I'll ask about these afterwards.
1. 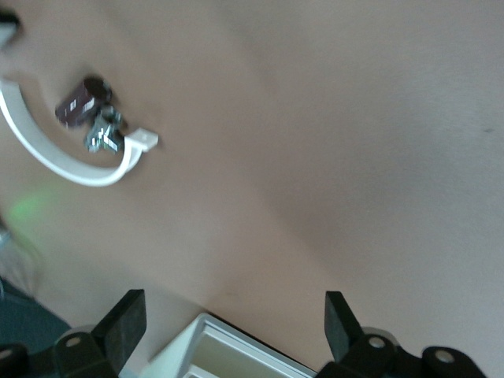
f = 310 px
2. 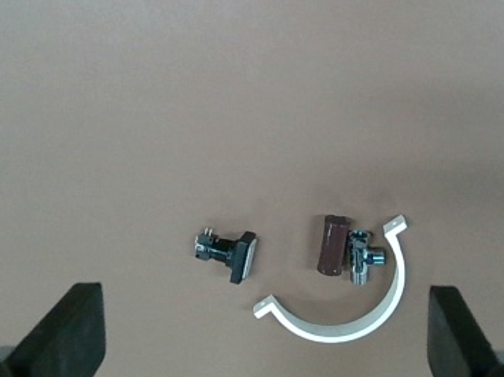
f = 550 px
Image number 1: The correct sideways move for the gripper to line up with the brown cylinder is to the left.
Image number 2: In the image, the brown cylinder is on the right.
